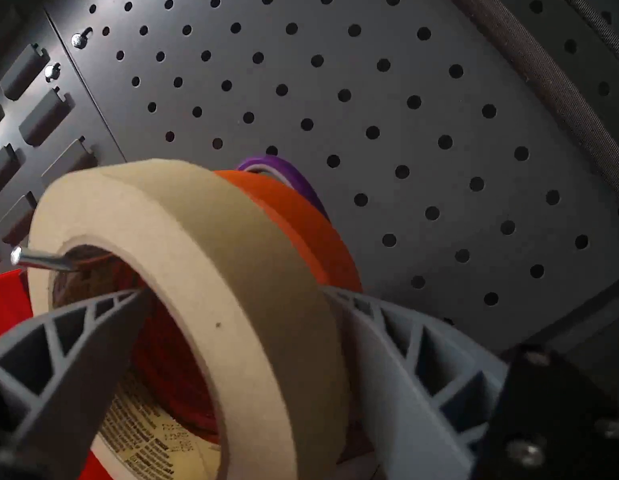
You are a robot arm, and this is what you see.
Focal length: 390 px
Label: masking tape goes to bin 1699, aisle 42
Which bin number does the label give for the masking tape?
Bin 1699

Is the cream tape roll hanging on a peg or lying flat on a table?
Hanging on a peg

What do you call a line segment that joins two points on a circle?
It is called a chord.

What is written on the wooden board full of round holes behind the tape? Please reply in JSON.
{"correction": "The board with round holes looks like dark grey metal or plastic, not wood, and no writing can be seen on it."}

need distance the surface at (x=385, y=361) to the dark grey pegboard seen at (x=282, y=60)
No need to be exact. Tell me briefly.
182 mm or so.

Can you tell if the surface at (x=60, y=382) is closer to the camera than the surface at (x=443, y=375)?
Yes

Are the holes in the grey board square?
No, they're round.

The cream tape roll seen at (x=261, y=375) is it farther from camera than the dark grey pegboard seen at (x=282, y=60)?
No

